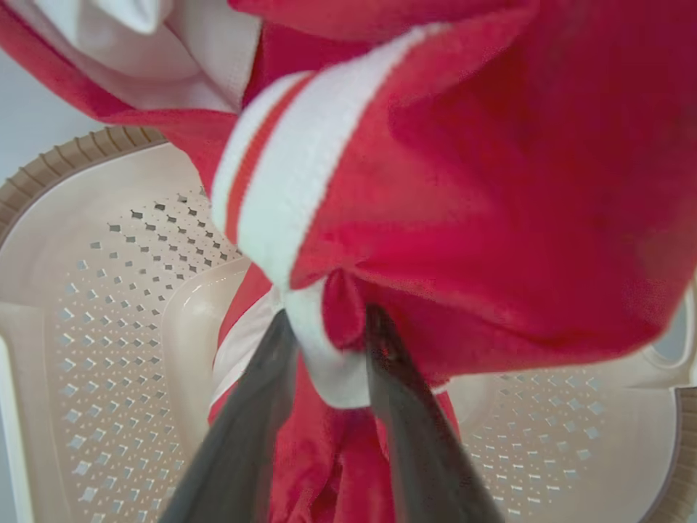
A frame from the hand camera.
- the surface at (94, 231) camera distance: 17.2 cm.
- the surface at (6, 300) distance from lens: 14.4 cm.
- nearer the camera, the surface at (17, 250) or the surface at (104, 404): The surface at (17, 250).
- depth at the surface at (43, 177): 13.6 cm.
